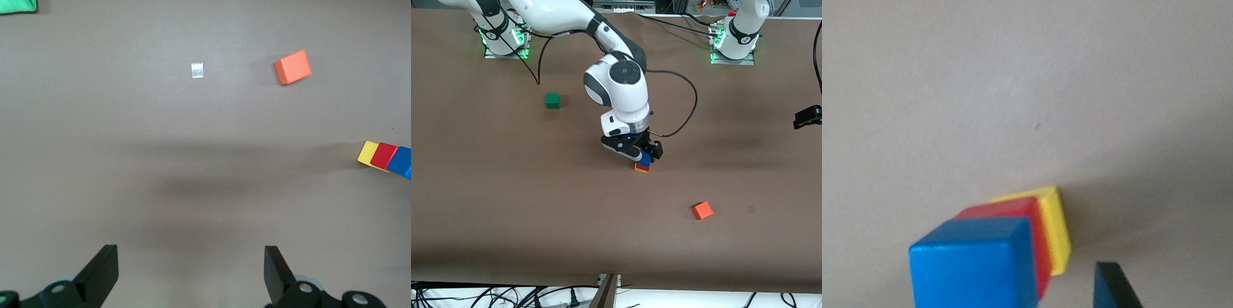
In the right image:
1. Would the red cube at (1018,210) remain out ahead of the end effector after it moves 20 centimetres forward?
nope
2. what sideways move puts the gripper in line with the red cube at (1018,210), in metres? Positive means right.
0.027
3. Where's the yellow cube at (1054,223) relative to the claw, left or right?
right
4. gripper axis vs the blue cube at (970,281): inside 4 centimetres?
yep
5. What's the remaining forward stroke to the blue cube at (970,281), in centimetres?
3.6
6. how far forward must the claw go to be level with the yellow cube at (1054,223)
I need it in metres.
0.131
